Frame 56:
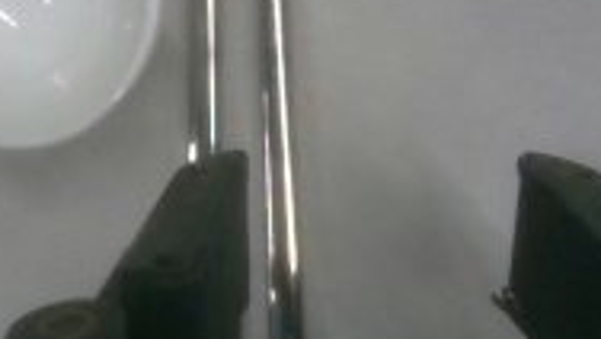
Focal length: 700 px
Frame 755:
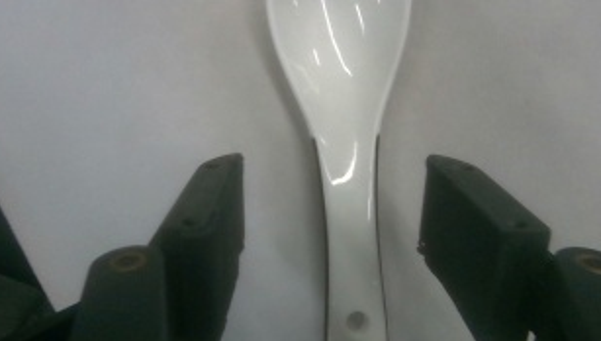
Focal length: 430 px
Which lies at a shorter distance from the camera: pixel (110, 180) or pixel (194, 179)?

pixel (194, 179)

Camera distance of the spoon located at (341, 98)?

around 12.3 centimetres

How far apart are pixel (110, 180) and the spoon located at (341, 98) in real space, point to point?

around 7.4 centimetres

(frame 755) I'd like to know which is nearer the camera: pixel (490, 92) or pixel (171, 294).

pixel (171, 294)

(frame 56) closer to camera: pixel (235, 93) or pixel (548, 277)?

pixel (548, 277)

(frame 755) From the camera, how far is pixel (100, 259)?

around 6.8 centimetres

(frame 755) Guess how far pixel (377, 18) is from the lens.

around 11.8 centimetres

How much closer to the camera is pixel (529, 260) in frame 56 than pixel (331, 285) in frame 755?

3.4 centimetres

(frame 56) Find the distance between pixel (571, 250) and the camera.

around 7.9 centimetres

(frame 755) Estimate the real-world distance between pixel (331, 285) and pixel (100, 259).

around 7.2 centimetres

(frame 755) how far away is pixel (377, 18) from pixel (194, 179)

around 6.8 centimetres

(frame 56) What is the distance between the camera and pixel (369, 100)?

around 12.8 centimetres

